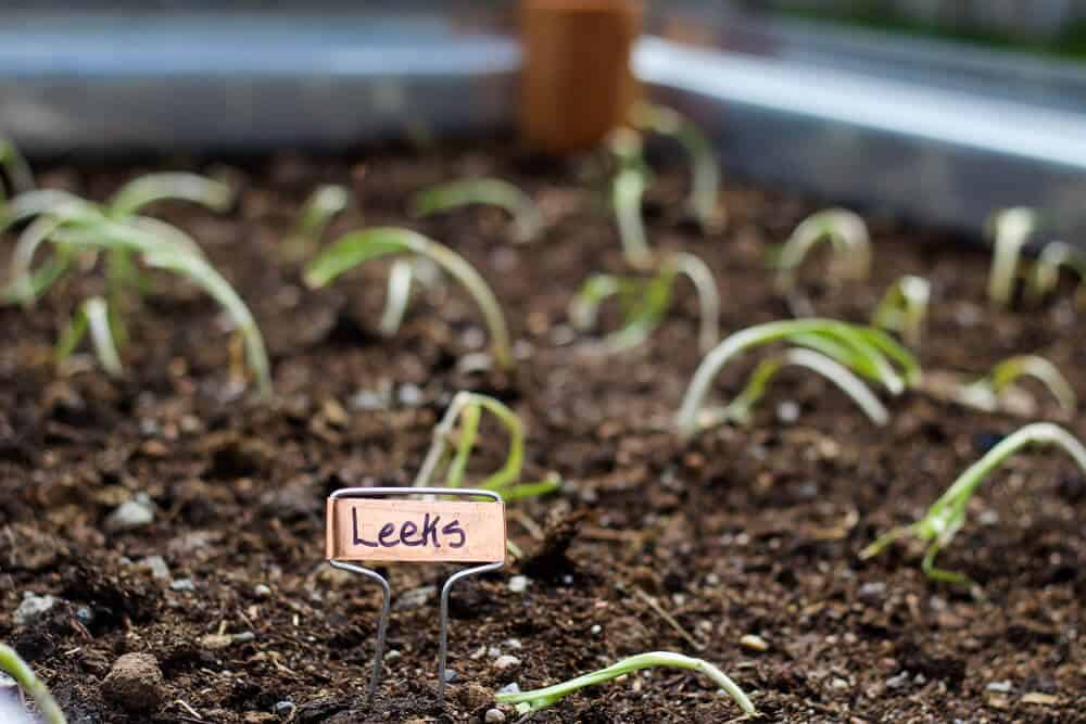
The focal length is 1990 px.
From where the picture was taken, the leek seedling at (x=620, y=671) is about 0.67 meters away.
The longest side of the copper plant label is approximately 0.06 meters.
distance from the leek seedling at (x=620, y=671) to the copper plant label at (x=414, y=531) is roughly 0.09 meters
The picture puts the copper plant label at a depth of 0.66 meters.
